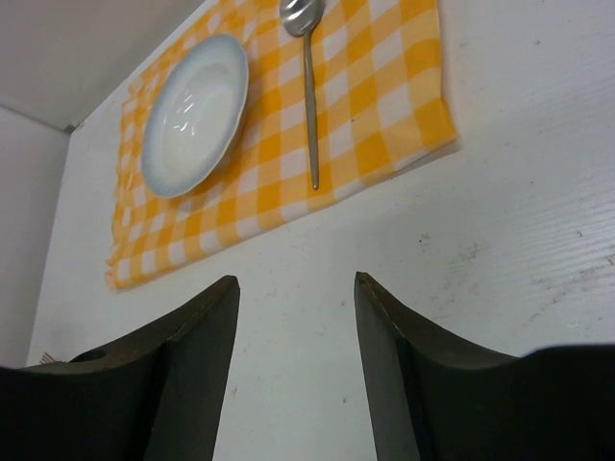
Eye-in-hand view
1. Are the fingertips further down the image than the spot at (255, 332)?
No.
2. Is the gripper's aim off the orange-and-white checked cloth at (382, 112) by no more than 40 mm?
no
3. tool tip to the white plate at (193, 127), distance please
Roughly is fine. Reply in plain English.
The Euclidean distance from the gripper fingertips to the white plate is 338 mm.
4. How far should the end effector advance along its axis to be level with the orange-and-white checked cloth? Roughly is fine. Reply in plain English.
Looking down the gripper's axis, the fingertips are behind the orange-and-white checked cloth by 150 mm.
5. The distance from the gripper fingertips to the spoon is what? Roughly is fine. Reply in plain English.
The spoon sits 295 mm from the gripper's fingertips.
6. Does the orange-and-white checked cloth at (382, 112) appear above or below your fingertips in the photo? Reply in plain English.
The orange-and-white checked cloth at (382, 112) appears above the fingertips in the photo.
